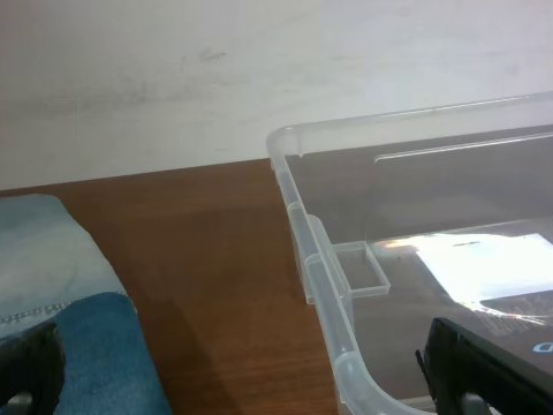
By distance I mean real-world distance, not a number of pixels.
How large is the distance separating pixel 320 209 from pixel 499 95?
1.411ft

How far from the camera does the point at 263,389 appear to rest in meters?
0.27

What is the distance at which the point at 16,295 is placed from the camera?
0.989 feet

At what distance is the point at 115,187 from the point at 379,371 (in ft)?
1.56

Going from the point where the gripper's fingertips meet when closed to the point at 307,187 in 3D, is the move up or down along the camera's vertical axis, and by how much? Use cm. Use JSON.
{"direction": "up", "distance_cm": 5.3}

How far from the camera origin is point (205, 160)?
2.044 feet

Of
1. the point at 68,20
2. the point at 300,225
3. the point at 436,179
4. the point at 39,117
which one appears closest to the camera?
the point at 300,225

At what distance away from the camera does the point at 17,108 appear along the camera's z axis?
0.55 metres

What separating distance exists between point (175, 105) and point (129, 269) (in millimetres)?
288

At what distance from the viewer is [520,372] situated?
0.07 meters

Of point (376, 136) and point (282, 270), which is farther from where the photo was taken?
point (282, 270)

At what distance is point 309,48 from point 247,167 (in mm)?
199

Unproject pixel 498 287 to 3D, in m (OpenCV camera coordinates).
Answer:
(0.189, 0.069, 0.333)

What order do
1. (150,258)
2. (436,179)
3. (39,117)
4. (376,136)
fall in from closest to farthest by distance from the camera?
(376,136), (436,179), (150,258), (39,117)

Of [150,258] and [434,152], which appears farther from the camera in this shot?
[150,258]

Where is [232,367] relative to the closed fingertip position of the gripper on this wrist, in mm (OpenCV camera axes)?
(-26, 89, 190)

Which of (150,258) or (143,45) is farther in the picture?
(143,45)

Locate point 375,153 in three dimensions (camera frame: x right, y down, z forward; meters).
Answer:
(0.089, -0.049, 0.350)

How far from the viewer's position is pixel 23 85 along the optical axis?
1.760 feet

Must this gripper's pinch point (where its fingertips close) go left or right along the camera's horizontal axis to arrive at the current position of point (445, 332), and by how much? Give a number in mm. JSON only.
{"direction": "right", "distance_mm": 48}

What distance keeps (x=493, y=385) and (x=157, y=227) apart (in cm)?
43.6

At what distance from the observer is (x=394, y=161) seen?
35.7cm

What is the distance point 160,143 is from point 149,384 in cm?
45.3

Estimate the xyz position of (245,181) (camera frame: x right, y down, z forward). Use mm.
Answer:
(-46, -39, 559)

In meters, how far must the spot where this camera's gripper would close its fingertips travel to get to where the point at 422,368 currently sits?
0.22

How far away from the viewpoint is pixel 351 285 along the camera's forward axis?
1.142 ft

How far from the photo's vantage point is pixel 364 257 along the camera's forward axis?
38.0cm
